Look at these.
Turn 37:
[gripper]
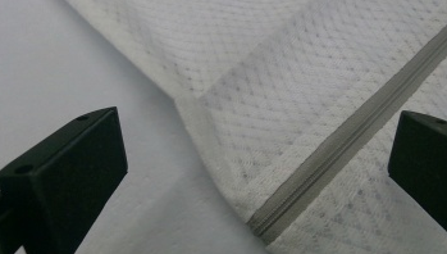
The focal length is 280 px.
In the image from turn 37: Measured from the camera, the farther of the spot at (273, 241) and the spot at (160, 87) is the spot at (160, 87).
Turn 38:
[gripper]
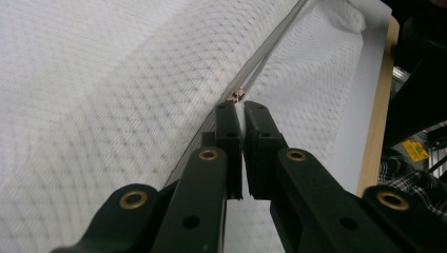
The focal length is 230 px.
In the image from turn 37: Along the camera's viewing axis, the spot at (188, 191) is 12.5 centimeters out.
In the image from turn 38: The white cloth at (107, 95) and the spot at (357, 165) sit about 19.8 centimeters from each other.
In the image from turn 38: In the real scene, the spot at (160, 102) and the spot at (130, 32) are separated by 8.3 centimeters, point to point.
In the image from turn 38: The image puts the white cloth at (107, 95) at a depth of 14.6 centimeters.
